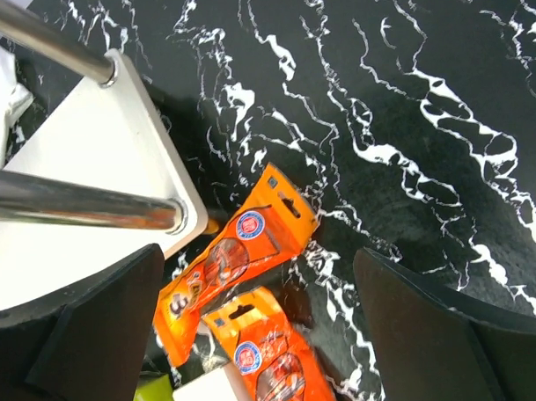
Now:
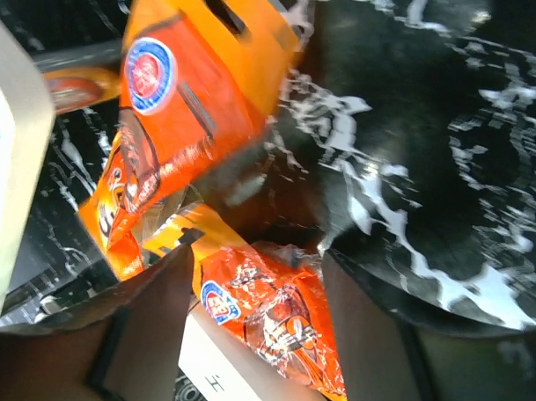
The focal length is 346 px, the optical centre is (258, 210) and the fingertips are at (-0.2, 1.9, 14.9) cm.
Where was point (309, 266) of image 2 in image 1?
[306, 340]
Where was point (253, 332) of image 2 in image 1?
[261, 386]
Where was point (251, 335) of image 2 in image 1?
[259, 388]
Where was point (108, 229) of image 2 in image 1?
[178, 308]
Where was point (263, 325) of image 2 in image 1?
[269, 382]
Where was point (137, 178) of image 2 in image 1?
[231, 269]
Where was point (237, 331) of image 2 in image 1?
[252, 382]
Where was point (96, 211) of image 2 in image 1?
[168, 298]
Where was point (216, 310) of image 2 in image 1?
[244, 362]
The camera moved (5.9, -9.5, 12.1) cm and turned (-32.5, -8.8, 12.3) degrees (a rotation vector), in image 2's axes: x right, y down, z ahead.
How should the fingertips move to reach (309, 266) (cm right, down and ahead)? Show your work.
Same point in image 1: (306, 340)
Lens distortion: small
With the camera's turn undone = (306, 340) rotated by (32.5, 8.8, -12.3) degrees = (366, 120)
Shift in y = 120 - 266 = -146 px
Pixels from centre = 120 - 210 = -90 px
Depth = (focal length * move down - pixels from centre * move ahead) / shift = (346 * (-9.5) - (-90) * 12.1) / (-146) = (-3287 - (-1089)) / (-146) = -2198 / (-146) = 15.1 cm
Right of the camera = (x - centre x) * depth / focal length = (309 - 258) * 15.1 / 346 = 2.2 cm
Down from the camera = (y - centre y) * depth / focal length = (266 - 210) * 15.1 / 346 = 2.4 cm
From the fingertips = (right, down, depth) - fingertips = (2.2, 2.4, 15.1) - (-0.2, 1.9, 14.9) = (2.4, 0.5, 0.2) cm
Between the fingers? maybe
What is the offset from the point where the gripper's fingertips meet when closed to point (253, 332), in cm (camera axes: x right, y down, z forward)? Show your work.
Same point in image 1: (261, 386)
Lens distortion: small
With the camera's turn undone = (261, 386) rotated by (32.5, 8.8, -12.3) degrees = (327, 169)
Shift in y = 169 - 332 = -163 px
Pixels from centre = 169 - 210 = -41 px
Depth = (focal length * move down - pixels from centre * move ahead) / shift = (346 * (-9.5) - (-41) * 12.1) / (-163) = (-3287 - (-496.1)) / (-163) = -2790.9 / (-163) = 17.1 cm
Right of the camera = (x - centre x) * depth / focal length = (253 - 258) * 17.1 / 346 = -0.2 cm
Down from the camera = (y - centre y) * depth / focal length = (332 - 210) * 17.1 / 346 = 6.0 cm
From the fingertips = (right, down, depth) - fingertips = (-0.2, 6.0, 17.1) - (-0.2, 1.9, 14.9) = (0.0, 4.1, 2.2) cm
Between the fingers? no
